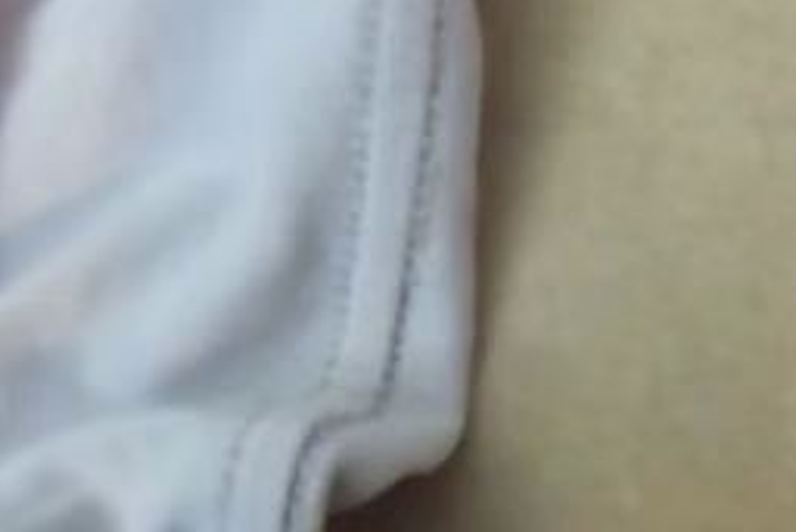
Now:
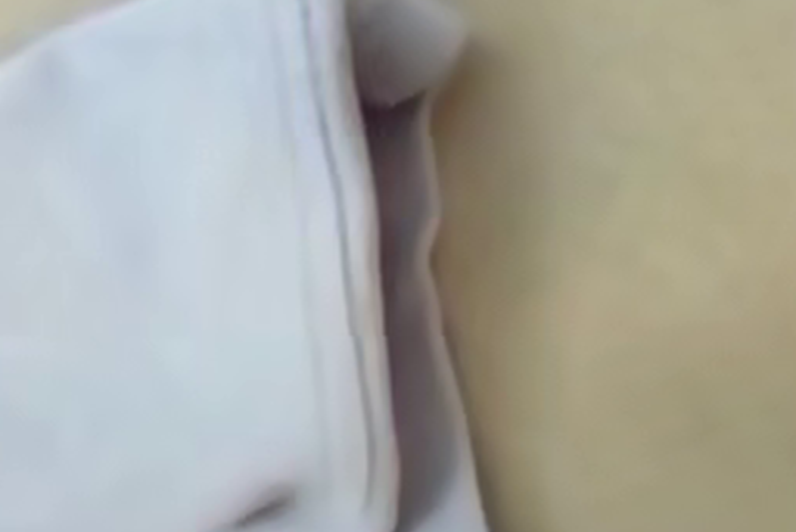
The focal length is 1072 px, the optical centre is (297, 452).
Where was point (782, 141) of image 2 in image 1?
out of view
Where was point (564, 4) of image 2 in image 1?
out of view
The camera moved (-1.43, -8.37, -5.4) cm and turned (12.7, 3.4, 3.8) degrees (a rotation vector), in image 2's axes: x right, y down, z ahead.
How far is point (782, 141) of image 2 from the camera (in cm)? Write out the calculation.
Same point in image 1: out of view, so can't triangulate
Estimated depth ≈ 18.4 cm
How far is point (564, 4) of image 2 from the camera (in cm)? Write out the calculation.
Same point in image 1: out of view, so can't triangulate
Estimated depth ≈ 20.5 cm
